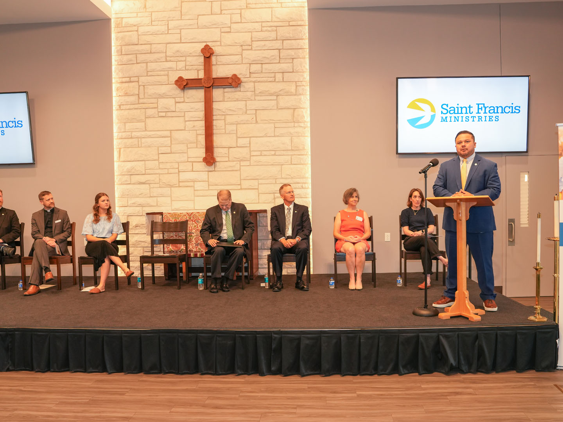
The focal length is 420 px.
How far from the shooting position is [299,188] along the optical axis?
5806 mm

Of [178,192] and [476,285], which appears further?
[178,192]

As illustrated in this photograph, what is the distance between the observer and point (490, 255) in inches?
146

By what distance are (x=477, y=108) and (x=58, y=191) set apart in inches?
229

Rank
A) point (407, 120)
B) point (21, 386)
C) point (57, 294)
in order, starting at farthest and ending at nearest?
1. point (407, 120)
2. point (57, 294)
3. point (21, 386)

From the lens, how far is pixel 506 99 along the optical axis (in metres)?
5.64

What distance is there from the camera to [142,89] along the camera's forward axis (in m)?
5.83

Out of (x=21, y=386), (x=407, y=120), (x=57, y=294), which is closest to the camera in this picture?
(x=21, y=386)

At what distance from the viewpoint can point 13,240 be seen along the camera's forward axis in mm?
5128

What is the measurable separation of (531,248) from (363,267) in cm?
248

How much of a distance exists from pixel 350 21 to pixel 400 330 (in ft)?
14.0

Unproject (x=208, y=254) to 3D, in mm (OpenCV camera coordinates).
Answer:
(-866, 512, 4997)

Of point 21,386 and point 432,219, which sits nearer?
point 21,386

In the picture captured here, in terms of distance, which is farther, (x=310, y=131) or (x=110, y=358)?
(x=310, y=131)

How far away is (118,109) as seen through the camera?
19.2 feet

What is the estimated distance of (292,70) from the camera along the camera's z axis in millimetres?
5776

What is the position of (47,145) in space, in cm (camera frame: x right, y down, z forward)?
(-329, -93, 587)

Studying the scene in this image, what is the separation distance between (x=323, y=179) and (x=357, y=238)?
122 cm

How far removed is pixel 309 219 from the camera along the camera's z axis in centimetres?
509

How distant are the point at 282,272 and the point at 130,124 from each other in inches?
117

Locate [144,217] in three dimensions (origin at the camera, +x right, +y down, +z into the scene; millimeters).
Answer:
(-1910, 95, 5863)

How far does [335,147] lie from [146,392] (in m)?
3.94

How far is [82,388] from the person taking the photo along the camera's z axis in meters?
2.98
